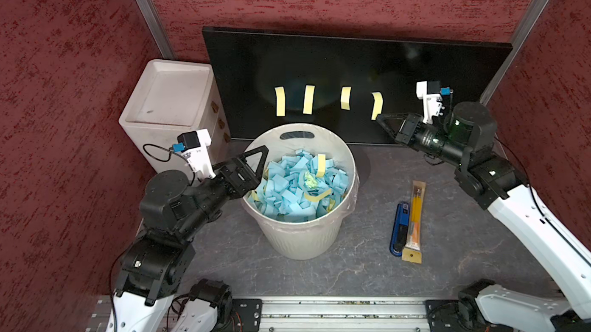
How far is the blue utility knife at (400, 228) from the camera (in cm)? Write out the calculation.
Edges: (395, 255), (404, 201)
Real size ≈ 15.0 cm
Size in pixels = sqrt((404 - 395)^2 + (255 - 201)^2) = 55 px
Focal length ≈ 310 px
Depth = focal length * real size / size in pixels = 310 * 15.0 / 55 = 84.5 cm
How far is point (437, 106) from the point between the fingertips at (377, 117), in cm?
12.5
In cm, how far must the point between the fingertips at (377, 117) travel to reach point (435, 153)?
14.9
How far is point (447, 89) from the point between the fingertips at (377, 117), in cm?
15.3
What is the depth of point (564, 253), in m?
0.428
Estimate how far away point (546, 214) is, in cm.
46.3
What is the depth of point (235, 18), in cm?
99.8
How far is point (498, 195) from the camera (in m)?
0.482
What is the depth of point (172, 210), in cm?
43.7
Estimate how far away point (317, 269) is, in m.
0.826
